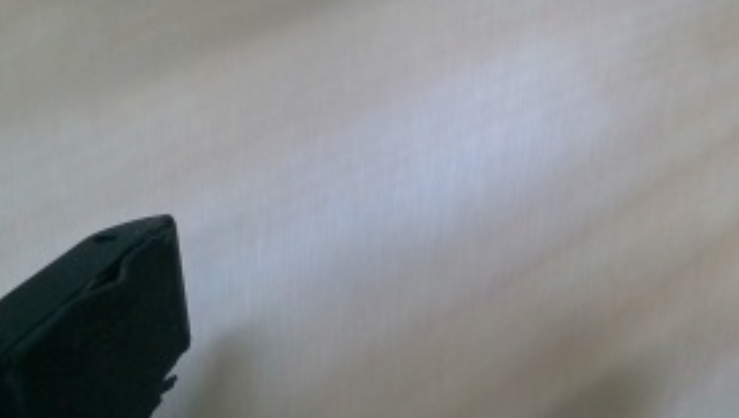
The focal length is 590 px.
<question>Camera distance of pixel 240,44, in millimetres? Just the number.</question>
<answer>140</answer>
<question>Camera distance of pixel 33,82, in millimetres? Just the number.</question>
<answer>133</answer>
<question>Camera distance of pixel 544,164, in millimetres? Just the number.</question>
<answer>129</answer>
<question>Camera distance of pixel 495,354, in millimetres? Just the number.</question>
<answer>111</answer>
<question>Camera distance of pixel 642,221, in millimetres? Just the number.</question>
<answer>124</answer>
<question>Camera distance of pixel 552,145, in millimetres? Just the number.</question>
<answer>132</answer>
